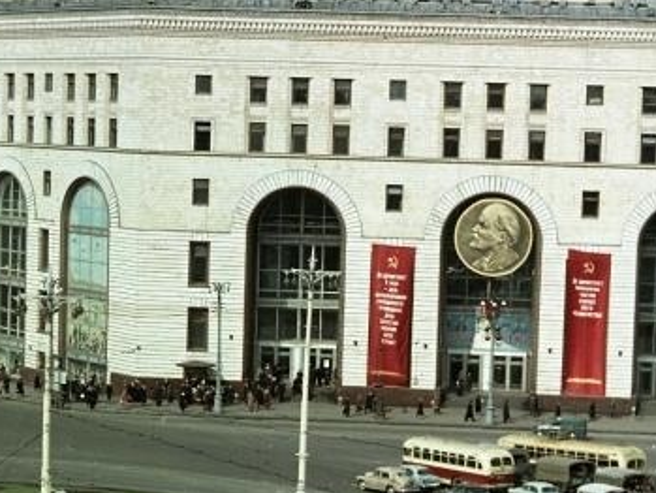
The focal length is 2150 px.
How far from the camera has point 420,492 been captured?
64.4 meters

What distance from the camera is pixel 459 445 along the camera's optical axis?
6535 centimetres

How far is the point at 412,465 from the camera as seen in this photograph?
217ft

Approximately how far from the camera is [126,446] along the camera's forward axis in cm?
7079

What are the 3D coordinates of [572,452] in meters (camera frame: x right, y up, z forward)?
(7.60, -6.41, 66.97)

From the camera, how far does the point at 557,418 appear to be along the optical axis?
3057 inches

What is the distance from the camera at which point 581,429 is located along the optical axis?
7372cm

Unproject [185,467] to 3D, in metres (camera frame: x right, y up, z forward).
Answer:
(-4.47, -6.91, 66.92)

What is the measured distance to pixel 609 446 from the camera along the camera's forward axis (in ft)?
217

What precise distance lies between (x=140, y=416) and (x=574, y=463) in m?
20.0

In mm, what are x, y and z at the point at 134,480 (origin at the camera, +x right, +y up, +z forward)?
(-5789, -7001, 63928)

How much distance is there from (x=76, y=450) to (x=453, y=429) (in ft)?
49.2

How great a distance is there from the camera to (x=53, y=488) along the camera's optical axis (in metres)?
61.3

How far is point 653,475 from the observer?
64789mm

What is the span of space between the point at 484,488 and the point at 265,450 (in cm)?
1027
